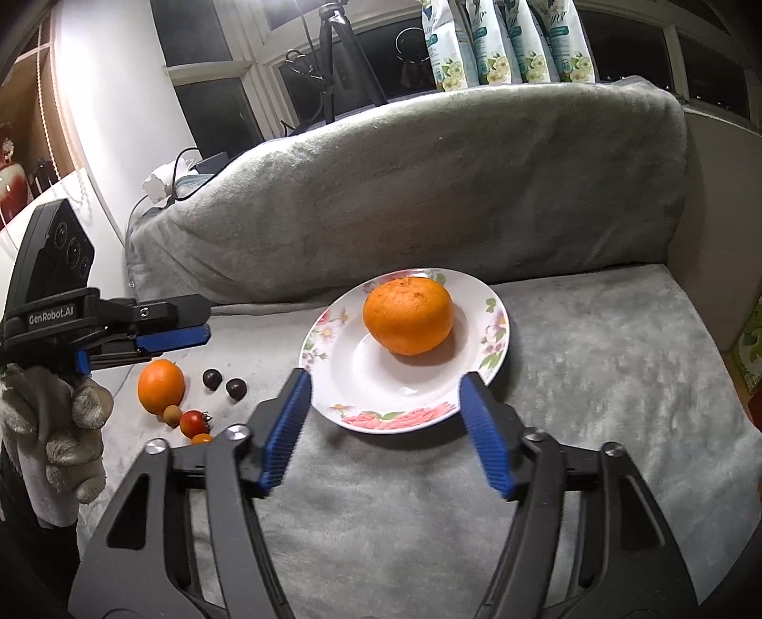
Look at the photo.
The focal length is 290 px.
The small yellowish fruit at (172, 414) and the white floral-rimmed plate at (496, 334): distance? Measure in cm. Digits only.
35.3
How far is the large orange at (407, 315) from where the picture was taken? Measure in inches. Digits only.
8.5
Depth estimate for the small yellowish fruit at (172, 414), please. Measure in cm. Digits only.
25.9
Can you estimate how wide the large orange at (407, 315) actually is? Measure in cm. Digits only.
7.0
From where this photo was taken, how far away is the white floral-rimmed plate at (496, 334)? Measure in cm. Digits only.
21.0
